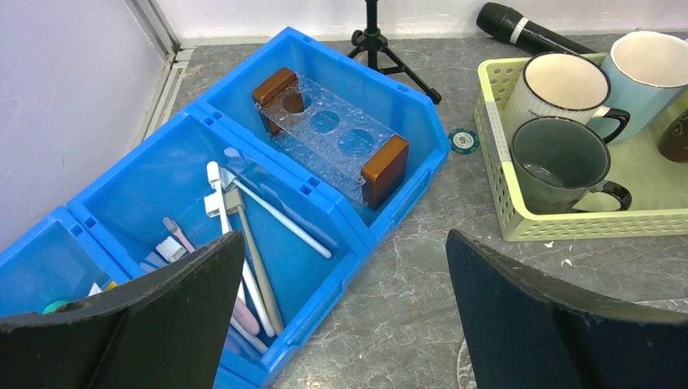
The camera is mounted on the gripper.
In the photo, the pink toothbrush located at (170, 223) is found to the left of the gripper.
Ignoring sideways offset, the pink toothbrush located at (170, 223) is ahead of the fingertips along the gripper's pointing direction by 15.6 centimetres.
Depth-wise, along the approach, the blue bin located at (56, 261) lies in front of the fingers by 8.4 centimetres.
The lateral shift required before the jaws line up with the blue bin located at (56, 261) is 27.8 centimetres left.
